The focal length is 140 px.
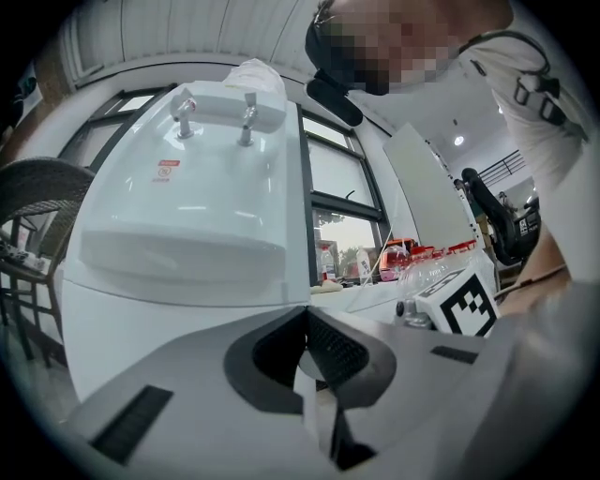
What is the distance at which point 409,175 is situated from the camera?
108.5 cm

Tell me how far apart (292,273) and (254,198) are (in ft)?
0.369

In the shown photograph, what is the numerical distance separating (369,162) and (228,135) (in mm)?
1791

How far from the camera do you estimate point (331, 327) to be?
0.076 m

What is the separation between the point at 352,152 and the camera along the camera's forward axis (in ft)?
4.864

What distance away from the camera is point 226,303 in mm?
106

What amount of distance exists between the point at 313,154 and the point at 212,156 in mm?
1286

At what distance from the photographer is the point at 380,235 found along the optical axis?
1331 millimetres

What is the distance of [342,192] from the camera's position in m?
1.231

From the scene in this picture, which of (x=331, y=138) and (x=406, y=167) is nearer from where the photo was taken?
(x=406, y=167)

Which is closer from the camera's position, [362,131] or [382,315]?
[382,315]

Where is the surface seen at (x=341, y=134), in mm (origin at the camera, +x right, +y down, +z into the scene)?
(586, -1574, 1792)

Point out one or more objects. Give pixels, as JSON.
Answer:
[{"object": "small red sticker", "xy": [167, 170]}]

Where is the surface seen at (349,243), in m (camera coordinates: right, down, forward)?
(0.391, 0.033, 1.149)

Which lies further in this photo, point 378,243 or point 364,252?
point 378,243

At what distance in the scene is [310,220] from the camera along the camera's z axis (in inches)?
35.46

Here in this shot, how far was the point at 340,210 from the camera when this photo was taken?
1.157 m

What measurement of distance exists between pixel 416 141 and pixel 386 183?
21.15 inches
